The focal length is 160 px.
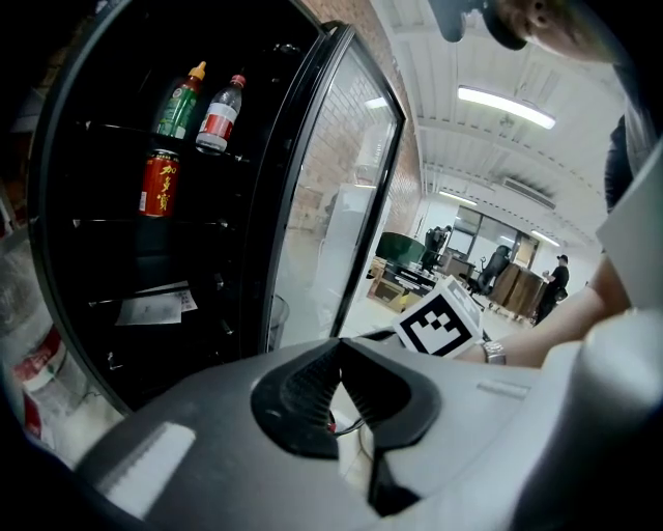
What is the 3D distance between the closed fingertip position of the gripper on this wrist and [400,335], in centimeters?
6.8

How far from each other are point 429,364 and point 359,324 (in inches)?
42.74

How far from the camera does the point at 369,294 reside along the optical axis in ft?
4.821

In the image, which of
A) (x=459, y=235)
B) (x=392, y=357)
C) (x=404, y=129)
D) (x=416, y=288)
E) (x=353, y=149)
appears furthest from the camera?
(x=459, y=235)

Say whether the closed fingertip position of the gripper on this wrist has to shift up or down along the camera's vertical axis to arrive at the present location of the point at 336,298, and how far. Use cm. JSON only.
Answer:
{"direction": "down", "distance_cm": 7.5}

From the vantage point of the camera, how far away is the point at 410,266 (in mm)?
1433

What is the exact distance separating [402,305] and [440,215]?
449.5 centimetres

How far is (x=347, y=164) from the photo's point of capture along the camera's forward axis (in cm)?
35.0

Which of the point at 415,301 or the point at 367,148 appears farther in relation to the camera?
the point at 415,301

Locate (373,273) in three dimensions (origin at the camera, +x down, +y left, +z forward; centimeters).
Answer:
(8.8, -34.4, 139.7)

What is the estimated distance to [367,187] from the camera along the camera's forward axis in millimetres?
447

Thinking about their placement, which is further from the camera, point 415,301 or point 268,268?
point 415,301

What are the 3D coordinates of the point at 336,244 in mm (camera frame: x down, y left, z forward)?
(-57, -2, 454)

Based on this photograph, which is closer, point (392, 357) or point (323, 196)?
point (392, 357)

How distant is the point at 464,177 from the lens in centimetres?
305.5

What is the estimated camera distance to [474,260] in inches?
160.75

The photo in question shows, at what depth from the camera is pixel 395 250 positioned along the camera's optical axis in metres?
2.139

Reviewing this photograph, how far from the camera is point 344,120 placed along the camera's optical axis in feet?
0.912

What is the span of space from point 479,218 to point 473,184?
1423 millimetres

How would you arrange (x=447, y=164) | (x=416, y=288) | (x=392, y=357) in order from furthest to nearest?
1. (x=447, y=164)
2. (x=416, y=288)
3. (x=392, y=357)

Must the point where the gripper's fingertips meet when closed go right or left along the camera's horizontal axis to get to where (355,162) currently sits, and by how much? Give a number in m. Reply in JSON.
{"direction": "right", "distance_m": 0.045}

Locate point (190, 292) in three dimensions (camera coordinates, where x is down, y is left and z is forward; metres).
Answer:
(0.095, 0.468, 0.394)

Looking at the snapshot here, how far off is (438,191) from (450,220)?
0.986 m

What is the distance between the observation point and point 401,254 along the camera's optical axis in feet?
6.939

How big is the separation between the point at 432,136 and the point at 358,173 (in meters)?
3.445

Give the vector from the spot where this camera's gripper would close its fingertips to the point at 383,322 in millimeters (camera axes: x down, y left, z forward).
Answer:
(405, -371, 1049)

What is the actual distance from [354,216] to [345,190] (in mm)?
96
